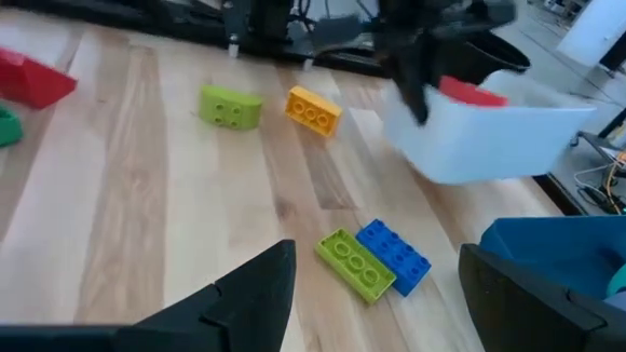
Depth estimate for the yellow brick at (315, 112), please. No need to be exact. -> Somewhere near 16 in.
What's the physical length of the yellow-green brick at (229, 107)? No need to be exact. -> Best guess, 2 in.
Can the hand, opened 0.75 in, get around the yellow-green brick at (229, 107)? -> Nope
